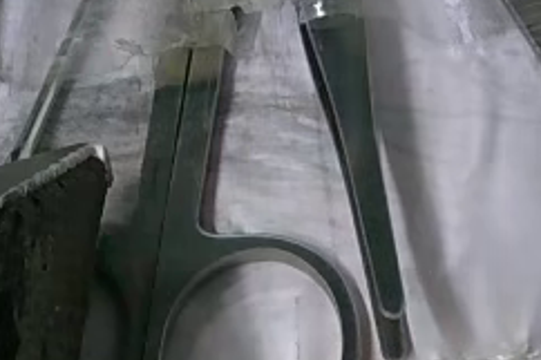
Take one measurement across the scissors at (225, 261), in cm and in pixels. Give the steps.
Real span: about 2.6 cm
Endpoints: (128, 237), (351, 293)
Span in pixels = sqrt((351 - 128)^2 + (293 - 237)^2) = 230 px
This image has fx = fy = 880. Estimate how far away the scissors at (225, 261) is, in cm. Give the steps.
Distance from the camera = focal length * real span / span in pixels = 880 * 2.6 / 230 = 9.9 cm
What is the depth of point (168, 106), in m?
0.11
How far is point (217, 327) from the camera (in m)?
0.09
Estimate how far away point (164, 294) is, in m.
0.09
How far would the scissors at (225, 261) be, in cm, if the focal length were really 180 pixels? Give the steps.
Distance from the camera = focal length * real span / span in pixels = 180 * 2.6 / 230 = 2.0 cm
